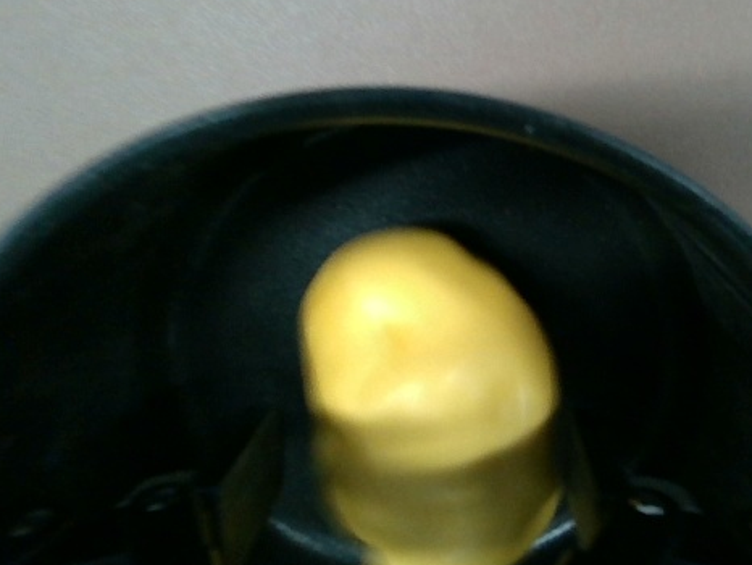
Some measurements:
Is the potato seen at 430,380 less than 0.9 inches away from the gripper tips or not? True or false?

false

